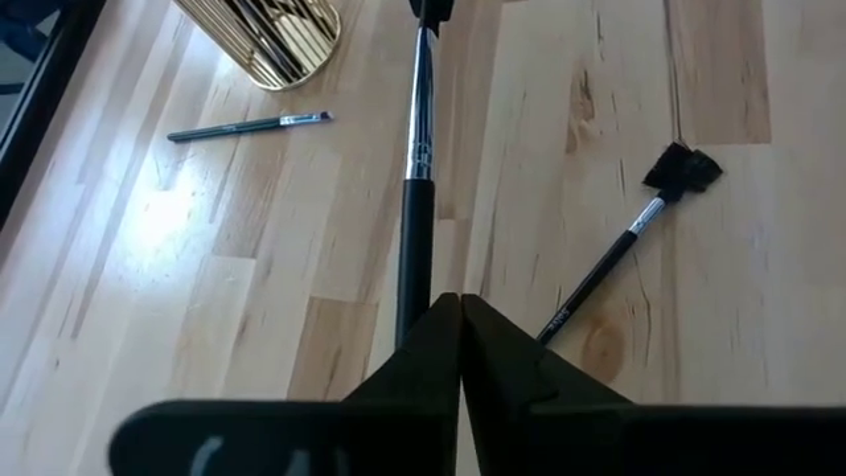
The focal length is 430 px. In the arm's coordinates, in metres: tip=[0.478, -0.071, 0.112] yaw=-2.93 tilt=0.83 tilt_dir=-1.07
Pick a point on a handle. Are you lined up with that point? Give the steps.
Handle: at (418, 187)
Spot straight below the gripper: (513, 371)
Offset right in the image ≈ -0.006 m
Offset up in the image ≈ 0.027 m
Image right, in the arm's axes = (cos(yaw), sin(yaw)) = (cos(-2.93), sin(-2.93)) = (-0.978, -0.210)
Image up, in the arm's axes = (-sin(yaw), cos(yaw)) = (0.210, -0.978)
Move = offset right × image right + offset up × image up = -0.006 × (-0.978, -0.210) + 0.027 × (0.210, -0.978) = (0.012, -0.025) m
New position = tip + move = (0.478, -0.071) + (0.012, -0.025) = (0.490, -0.096) m
Length of the move = √(0.012² + (-0.025)²) = 0.028 m
Lined up (within 0.02 m)? 0.028 ≥ 0.02, so no
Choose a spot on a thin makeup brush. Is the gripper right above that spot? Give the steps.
Thin makeup brush: at (685, 171)
Spot straight below the gripper: (513, 371)
Offset right in the image ≈ 0.087 m
Offset up in the image ≈ 0.083 m
Image right, in the arm's axes = (cos(yaw), sin(yaw)) = (cos(-2.93), sin(-2.93)) = (-0.978, -0.210)
Image up, in the arm's axes = (-sin(yaw), cos(yaw)) = (0.210, -0.978)
Move = offset right × image right + offset up × image up = 0.087 × (-0.978, -0.210) + 0.083 × (0.210, -0.978) = (-0.068, -0.099) m
New position = tip + move = (0.478, -0.071) + (-0.068, -0.099) = (0.410, -0.170) m
Length of the move = √((-0.068)² + (-0.099)²) = 0.120 m
Lined up (within 0.02 m)? 0.120 ≥ 0.02, so no
